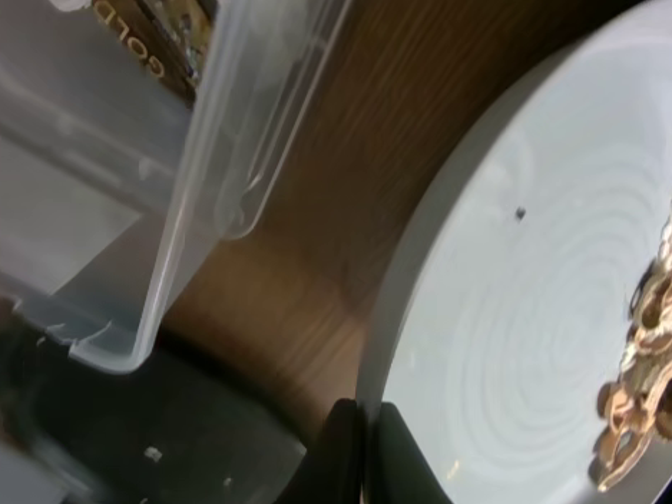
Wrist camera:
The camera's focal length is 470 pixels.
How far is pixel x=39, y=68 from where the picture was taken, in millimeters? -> 241
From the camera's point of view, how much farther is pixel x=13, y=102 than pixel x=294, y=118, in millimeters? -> 36
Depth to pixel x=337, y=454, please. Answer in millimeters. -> 69
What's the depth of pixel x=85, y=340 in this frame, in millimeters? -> 188
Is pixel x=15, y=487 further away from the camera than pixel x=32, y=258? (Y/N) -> Y
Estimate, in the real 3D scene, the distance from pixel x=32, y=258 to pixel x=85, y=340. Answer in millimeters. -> 47
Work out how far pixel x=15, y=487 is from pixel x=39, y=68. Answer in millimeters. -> 543
